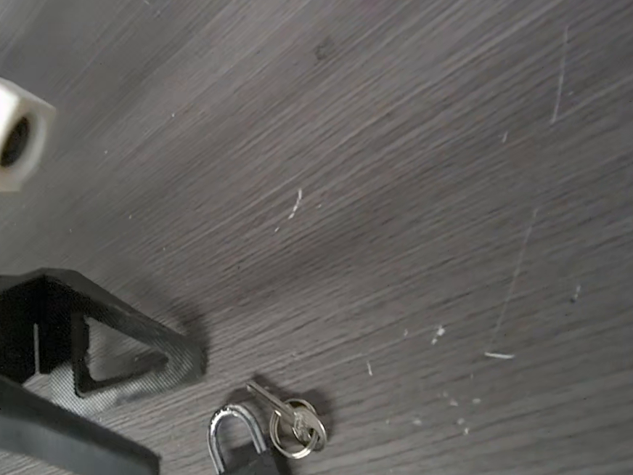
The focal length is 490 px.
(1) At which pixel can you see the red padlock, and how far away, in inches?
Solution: red padlock not visible
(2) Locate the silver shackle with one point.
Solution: 217,433
